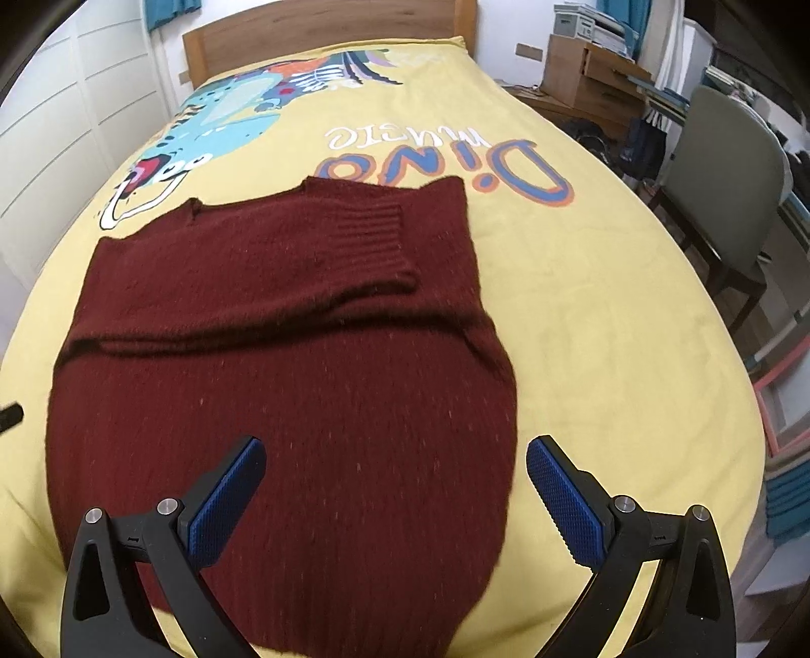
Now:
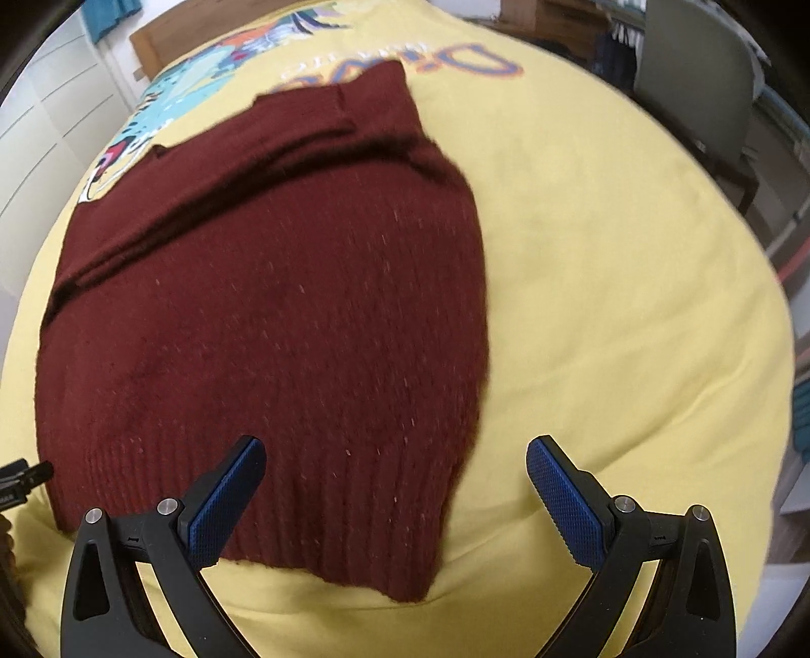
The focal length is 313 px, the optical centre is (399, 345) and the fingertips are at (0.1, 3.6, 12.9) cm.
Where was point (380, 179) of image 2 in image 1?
[437, 358]
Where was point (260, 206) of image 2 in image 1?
[314, 354]
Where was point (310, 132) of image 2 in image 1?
[372, 280]
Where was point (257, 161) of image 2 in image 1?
[315, 304]
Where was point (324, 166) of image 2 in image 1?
[382, 323]
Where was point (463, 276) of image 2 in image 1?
[498, 481]
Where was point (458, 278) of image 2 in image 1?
[494, 483]
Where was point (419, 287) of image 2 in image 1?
[461, 487]
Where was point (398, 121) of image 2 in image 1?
[462, 292]
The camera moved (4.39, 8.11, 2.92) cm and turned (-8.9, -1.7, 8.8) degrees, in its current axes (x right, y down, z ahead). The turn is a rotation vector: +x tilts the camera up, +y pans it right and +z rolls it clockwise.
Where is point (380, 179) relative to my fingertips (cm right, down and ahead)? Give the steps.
Match in image 1: (437, 358)
Lens distortion: too large to triangulate
Depth by eye ≈ 18.7 cm
Right of the camera ≈ -1.2 cm
Down from the camera ≈ -11.1 cm
Offset = (right, down, depth) − fingertips = (-1.2, -11.1, 18.7) − (0.1, 3.6, 12.9) = (-1.3, -14.7, 5.8) cm
Would the fingertips close on that exact spot? no
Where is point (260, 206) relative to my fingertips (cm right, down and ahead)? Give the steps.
Match in image 1: (314, 354)
Lens distortion: too large to triangulate
Depth by eye ≈ 19.1 cm
Right of the camera ≈ -9.9 cm
Down from the camera ≈ -9.9 cm
Offset = (right, down, depth) − fingertips = (-9.9, -9.9, 19.1) − (0.1, 3.6, 12.9) = (-10.0, -13.5, 6.2) cm
Would the fingertips close on that exact spot? no
